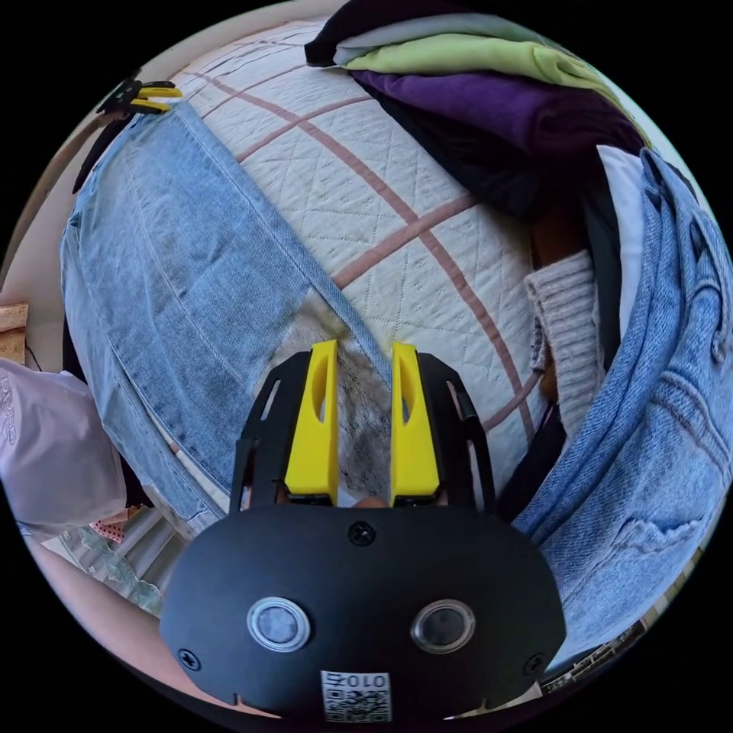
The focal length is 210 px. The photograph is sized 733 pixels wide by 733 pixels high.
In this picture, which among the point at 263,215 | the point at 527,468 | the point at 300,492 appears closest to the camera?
the point at 300,492

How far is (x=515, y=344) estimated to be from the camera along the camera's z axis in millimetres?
154

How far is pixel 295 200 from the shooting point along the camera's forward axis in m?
0.12

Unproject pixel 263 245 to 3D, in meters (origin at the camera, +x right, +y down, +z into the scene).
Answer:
(-0.075, -0.094, 0.127)

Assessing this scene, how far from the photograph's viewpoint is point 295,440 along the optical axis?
0.237 ft

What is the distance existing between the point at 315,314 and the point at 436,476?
0.400ft

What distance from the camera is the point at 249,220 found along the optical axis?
4.79 inches

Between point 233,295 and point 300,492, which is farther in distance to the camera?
point 233,295

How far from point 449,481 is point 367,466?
0.377 feet

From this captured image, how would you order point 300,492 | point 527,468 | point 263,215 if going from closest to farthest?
1. point 300,492
2. point 263,215
3. point 527,468

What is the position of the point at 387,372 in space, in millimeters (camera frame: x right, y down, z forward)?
(14, -3, 152)

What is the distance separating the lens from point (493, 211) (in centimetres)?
13.0

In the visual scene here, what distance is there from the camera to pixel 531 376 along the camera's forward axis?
162 mm

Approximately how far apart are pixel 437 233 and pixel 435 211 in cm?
2.0

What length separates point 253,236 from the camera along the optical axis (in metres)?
0.12

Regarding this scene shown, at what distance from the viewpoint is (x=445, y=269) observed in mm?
140

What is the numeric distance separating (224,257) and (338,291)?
9.4 cm

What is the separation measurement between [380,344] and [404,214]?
9.9 cm

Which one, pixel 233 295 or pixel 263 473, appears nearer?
pixel 263 473

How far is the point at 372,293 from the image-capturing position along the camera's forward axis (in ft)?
0.46

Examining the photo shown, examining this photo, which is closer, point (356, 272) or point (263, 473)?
point (263, 473)

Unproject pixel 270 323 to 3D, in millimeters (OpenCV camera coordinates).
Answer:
(-68, -37, 139)

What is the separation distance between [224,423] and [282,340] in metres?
0.09
